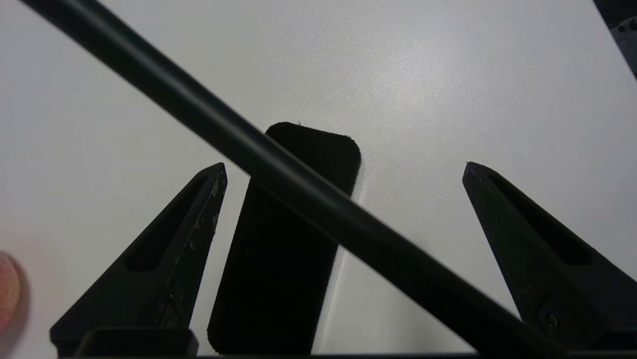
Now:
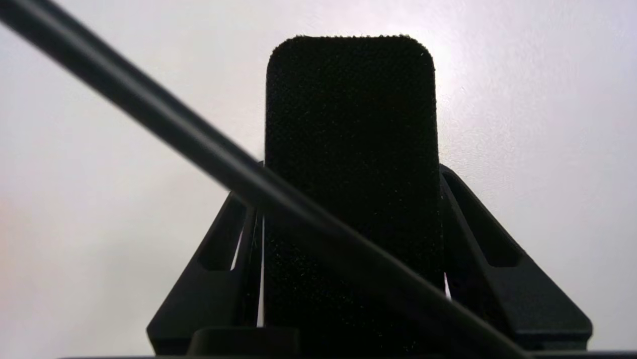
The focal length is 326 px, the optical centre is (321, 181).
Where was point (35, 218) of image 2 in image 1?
[60, 257]
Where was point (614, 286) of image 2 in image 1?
hidden
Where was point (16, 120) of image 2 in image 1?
[42, 178]
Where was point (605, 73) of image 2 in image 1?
[517, 101]
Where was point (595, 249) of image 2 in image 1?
hidden
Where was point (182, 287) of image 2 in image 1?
on the gripper
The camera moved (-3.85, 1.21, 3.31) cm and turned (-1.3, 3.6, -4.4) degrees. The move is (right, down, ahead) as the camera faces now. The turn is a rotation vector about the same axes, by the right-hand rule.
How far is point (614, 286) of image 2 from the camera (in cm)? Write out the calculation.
Match in image 1: hidden, so can't triangulate
Depth by eye ≈ 15.7 cm
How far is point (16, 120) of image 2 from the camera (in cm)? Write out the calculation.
Match in image 1: (42, 178)
Lens distortion: small
With the camera's turn undone = (42, 178) rotated by (1.3, -3.6, 4.4) degrees = (6, 147)
Shift in y = 147 − 120 = 27 px
Pixels from centre = 147 − 181 = -34 px
Depth = (focal length × move down − pixels from centre × move ahead) ÷ shift = (326 × 1.21 − (-34) × 3.31) ÷ 27 = (394.46 − (-112.54)) ÷ 27 = 507 ÷ 27 = 18.8 cm
